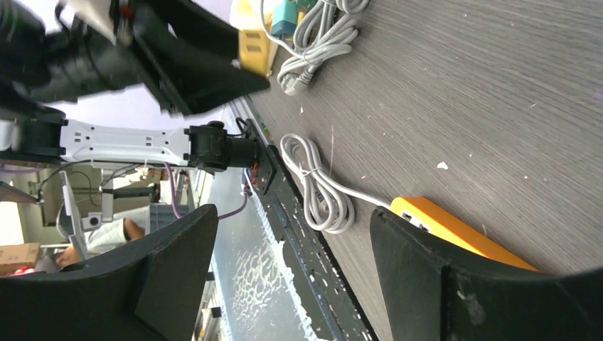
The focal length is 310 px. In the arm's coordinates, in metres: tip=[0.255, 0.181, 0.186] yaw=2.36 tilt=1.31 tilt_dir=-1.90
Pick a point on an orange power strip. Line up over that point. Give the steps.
Orange power strip: at (415, 209)
Spot straight below the gripper: (487, 217)
Error right in the picture ~ -0.045 m
Error up in the picture ~ 0.009 m
Picture right, in the arm's axes = (cos(yaw), sin(yaw)) = (cos(2.36), sin(2.36)) = (-0.710, 0.704)
Picture up, in the arm's axes = (-sin(yaw), cos(yaw)) = (-0.704, -0.710)
Move = error right * picture right + error up * picture up = -0.045 * (-0.710, 0.704) + 0.009 * (-0.704, -0.710) = (0.026, -0.038) m
Goal = tip + move = (0.255, 0.181) + (0.026, -0.038) = (0.281, 0.143) m
Distance to move = sqrt(0.026**2 + (-0.038)**2) = 0.046 m
Lined up before moving (within 0.02 m)? 0.046 >= 0.02, so no
